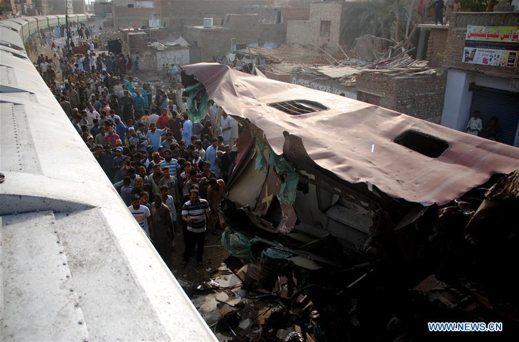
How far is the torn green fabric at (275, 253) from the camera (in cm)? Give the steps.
Edge pixels: (262, 252), (293, 255)
Actual span ≈ 35.6 cm
Apparent span = √((293 − 262)² + (255 − 252)²) = 31 px
Focal length ≈ 400 px
Depth = focal length × actual span / apparent span = 400 × 35.6 / 31 = 459.4 cm
